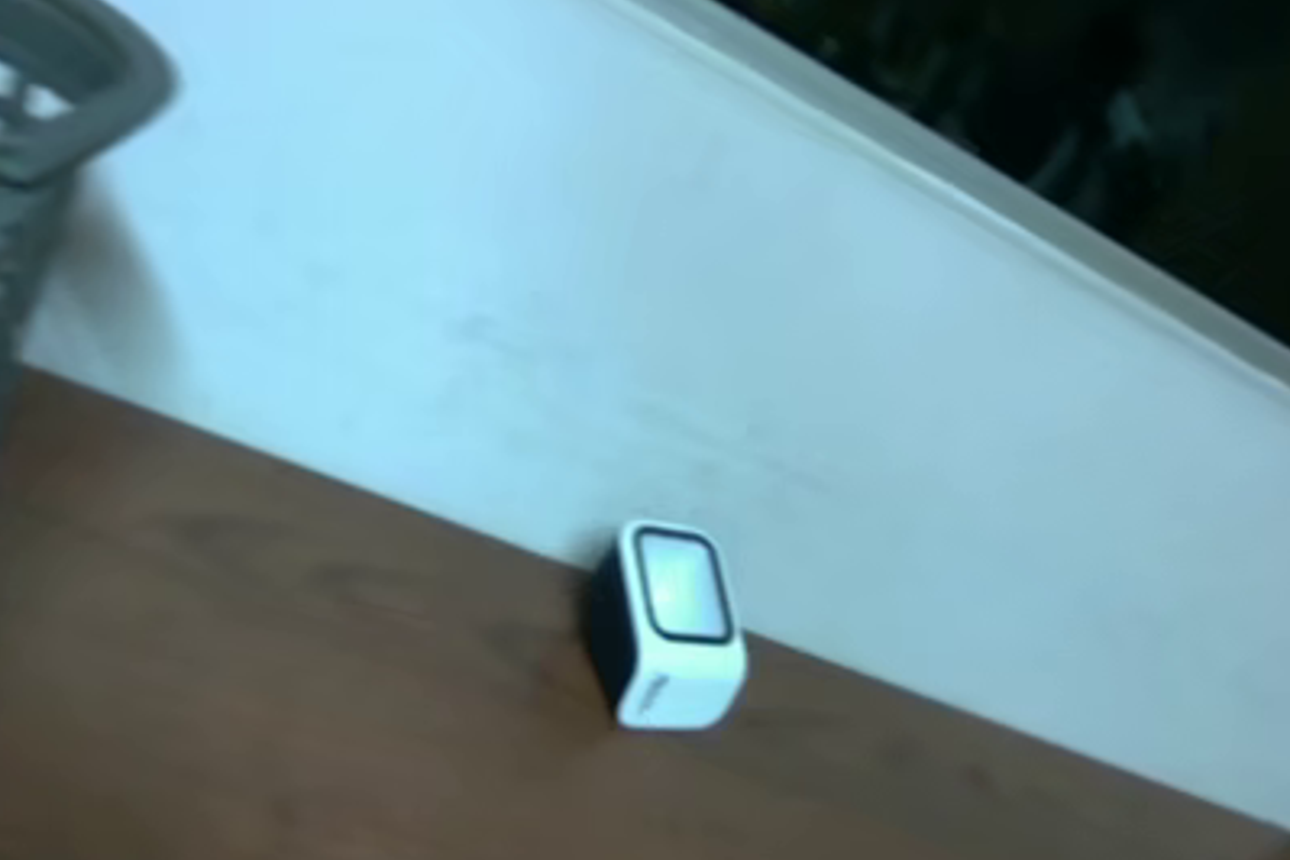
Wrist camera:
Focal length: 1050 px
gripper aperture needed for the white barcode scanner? Roughly 103 millimeters.
